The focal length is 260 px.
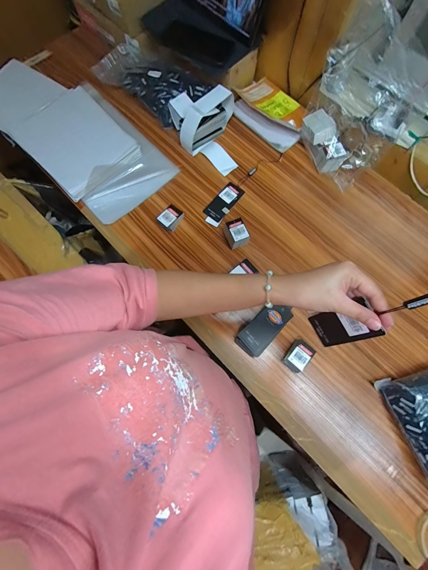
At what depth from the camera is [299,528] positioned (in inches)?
24.69

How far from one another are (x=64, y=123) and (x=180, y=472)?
35.41 inches

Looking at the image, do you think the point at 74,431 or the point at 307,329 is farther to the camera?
the point at 307,329

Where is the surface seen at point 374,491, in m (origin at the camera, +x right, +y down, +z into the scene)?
(0.298, 0.383, 0.481)

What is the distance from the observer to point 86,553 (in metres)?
0.151

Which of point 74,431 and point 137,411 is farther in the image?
point 137,411

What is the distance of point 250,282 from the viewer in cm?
32.1

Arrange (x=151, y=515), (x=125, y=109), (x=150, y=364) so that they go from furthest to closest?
(x=125, y=109) > (x=150, y=364) > (x=151, y=515)

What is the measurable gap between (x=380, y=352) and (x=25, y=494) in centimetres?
60.3

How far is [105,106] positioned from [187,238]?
1.592 ft

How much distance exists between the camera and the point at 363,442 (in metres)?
0.497

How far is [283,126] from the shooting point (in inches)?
26.23

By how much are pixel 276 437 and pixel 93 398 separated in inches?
35.55

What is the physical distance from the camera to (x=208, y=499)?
21.9 centimetres

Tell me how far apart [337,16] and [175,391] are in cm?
75.9

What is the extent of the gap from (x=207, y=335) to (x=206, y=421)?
0.897 feet

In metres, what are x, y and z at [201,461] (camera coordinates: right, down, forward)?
(-0.011, 0.163, 0.244)

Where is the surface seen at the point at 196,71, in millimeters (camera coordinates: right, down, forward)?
(-49, -593, 716)

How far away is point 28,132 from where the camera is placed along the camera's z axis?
0.730 meters

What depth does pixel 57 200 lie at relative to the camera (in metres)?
0.782

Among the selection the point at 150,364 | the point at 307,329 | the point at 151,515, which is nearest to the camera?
the point at 151,515

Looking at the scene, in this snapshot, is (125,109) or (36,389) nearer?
(36,389)

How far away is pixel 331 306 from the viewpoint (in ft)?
0.958
